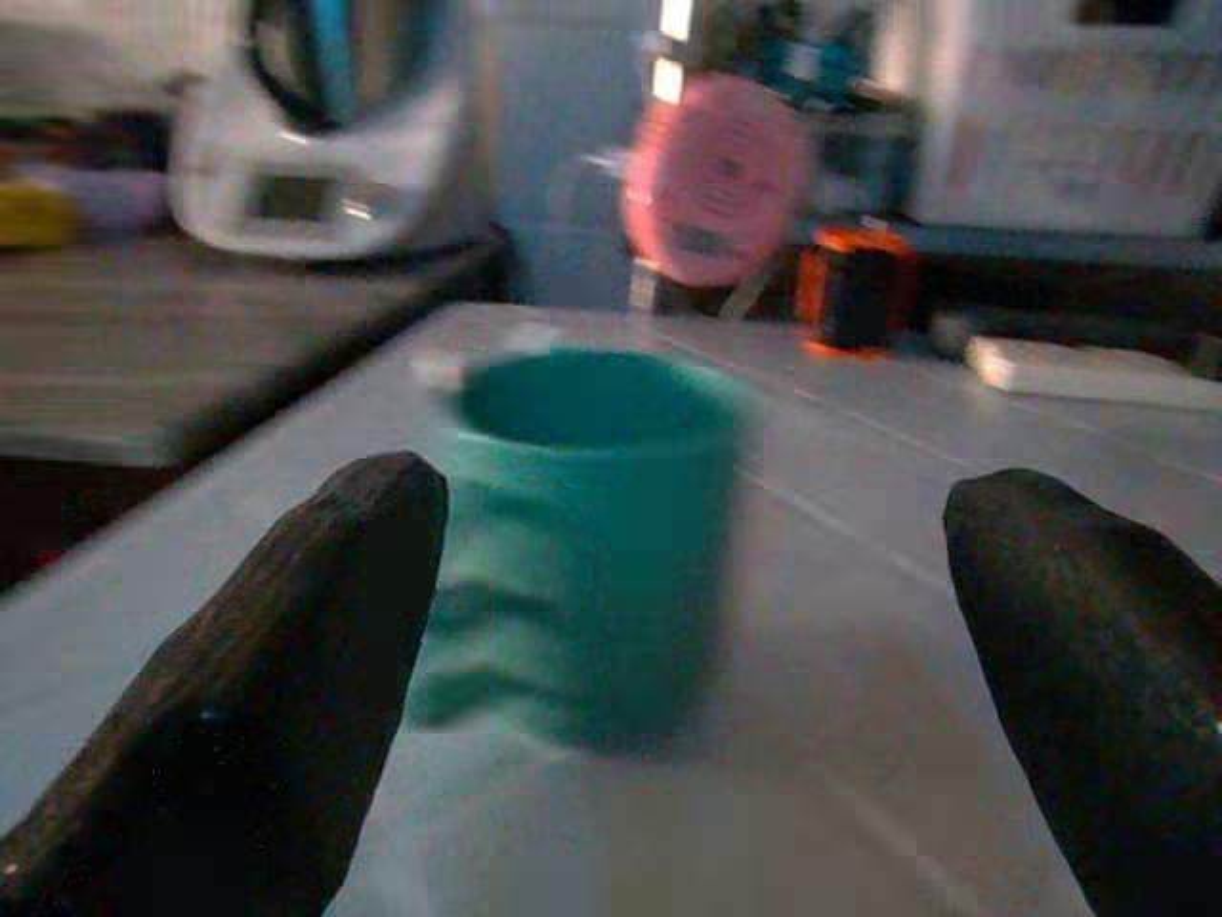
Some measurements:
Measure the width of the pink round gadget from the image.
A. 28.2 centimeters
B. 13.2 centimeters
B.
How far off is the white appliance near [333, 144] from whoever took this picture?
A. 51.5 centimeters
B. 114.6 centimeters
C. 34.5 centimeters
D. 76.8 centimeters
D.
